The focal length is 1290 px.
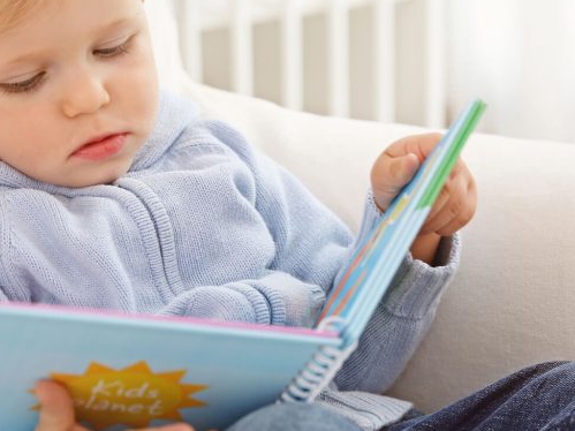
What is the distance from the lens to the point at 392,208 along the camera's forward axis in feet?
2.73

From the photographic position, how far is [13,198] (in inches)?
33.6

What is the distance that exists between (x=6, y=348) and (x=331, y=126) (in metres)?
0.52

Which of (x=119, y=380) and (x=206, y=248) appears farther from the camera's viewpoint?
(x=206, y=248)

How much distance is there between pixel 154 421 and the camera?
0.73 meters

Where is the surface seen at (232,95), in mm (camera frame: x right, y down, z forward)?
(-50, -109, 1163)

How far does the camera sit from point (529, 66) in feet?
6.98

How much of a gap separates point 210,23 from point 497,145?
35.1 inches

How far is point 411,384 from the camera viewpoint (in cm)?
101

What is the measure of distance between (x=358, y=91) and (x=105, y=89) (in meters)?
1.38

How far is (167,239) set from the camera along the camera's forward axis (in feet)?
2.96

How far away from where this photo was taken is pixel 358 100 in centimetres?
221

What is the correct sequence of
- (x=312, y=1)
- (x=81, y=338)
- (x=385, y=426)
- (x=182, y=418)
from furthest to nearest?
(x=312, y=1) > (x=385, y=426) > (x=182, y=418) > (x=81, y=338)

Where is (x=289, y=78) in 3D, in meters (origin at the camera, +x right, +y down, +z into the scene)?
(0.00, -0.20, 1.91)

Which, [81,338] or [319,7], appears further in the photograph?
[319,7]

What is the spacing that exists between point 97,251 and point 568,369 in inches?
12.6

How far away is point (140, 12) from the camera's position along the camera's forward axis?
0.88m

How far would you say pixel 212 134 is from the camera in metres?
1.01

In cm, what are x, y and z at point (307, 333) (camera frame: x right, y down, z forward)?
(1, 6, 63)

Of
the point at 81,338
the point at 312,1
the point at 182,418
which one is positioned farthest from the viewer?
the point at 312,1

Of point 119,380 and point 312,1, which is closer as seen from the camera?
point 119,380

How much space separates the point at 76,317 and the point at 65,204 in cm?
30

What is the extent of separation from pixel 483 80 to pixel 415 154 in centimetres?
141
